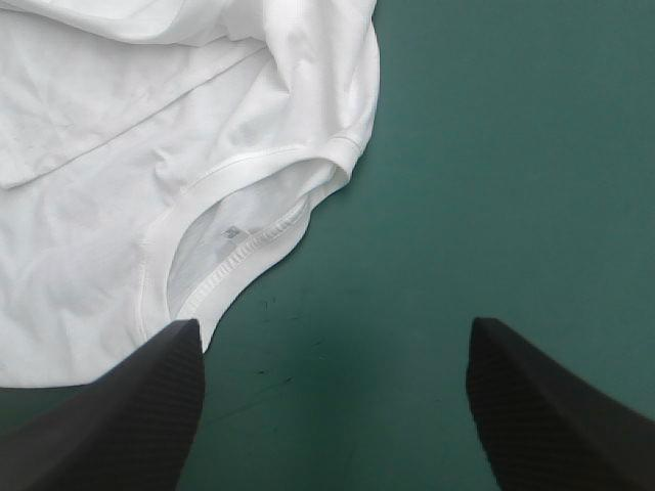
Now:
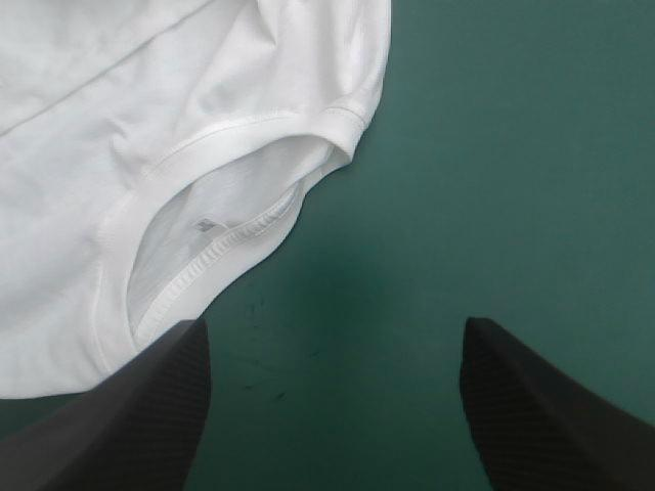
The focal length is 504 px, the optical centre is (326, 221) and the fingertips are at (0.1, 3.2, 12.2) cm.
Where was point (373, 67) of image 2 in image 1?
[366, 108]
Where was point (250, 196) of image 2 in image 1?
[267, 210]
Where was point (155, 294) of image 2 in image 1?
[190, 291]
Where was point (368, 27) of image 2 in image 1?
[362, 80]
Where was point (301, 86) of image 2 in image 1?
[309, 125]
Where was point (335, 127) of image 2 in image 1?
[337, 151]
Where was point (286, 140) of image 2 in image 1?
[297, 164]
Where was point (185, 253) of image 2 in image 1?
[215, 256]
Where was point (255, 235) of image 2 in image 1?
[273, 239]
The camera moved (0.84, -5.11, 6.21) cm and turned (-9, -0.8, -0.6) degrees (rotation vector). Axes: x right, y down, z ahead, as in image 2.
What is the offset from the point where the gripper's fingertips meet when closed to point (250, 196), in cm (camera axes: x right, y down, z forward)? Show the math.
In image 1: (267, 210)
Lens distortion: small
With the camera's turn undone = (267, 210) rotated by (9, 0.8, 0.6) degrees = (274, 129)
Disparity in y = 129 − 196 = -67 px
Pixels from centre = 129 − 221 = -92 px
Depth = (focal length × move down − pixels from centre × move ahead) / disparity = (504 × (-5.11) − (-92) × 6.21) / (-67) = (-2575.44 − (-571.32)) / (-67) = -2004.12 / (-67) = 29.9 cm
Right of the camera = (x − centre x) × depth / focal length = (250 − 326) × 29.9 / 504 = -4.5 cm
Down from the camera = (y − centre y) × depth / focal length = (196 − 221) × 29.9 / 504 = -1.5 cm
Offset = (right, down, depth) − fingertips = (-4.5, -1.5, 29.9) − (0.1, 3.2, 12.2) = (-4.6, -4.7, 17.7) cm
Between the fingers? no
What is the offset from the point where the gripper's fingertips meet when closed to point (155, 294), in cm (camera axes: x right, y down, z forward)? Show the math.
In image 1: (190, 291)
Lens distortion: small
With the camera's turn undone = (190, 291) rotated by (9, 0.8, 0.6) degrees = (198, 210)
Disparity in y = 210 − 294 = -84 px
Pixels from centre = 210 − 221 = -11 px
Depth = (focal length × move down − pixels from centre × move ahead) / disparity = (504 × (-5.11) − (-11) × 6.21) / (-84) = (-2575.44 − (-68.31)) / (-84) = -2507.13 / (-84) = 29.8 cm
Right of the camera = (x − centre x) × depth / focal length = (155 − 326) × 29.8 / 504 = -10.1 cm
Down from the camera = (y − centre y) × depth / focal length = (294 − 221) × 29.8 / 504 = 4.3 cm
Offset = (right, down, depth) − fingertips = (-10.1, 4.3, 29.8) − (0.1, 3.2, 12.2) = (-10.2, 1.1, 17.6) cm
Between the fingers? no
